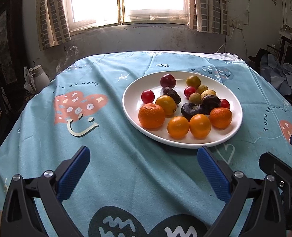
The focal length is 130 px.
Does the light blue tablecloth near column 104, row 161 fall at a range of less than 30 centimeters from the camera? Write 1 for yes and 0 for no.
1
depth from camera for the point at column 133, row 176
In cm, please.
17.6 centimeters
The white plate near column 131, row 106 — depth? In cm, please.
26.7 centimeters
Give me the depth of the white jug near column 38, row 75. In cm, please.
66.5 centimeters
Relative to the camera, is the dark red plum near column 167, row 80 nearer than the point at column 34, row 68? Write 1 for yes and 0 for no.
1
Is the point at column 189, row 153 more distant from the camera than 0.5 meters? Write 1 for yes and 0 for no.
0
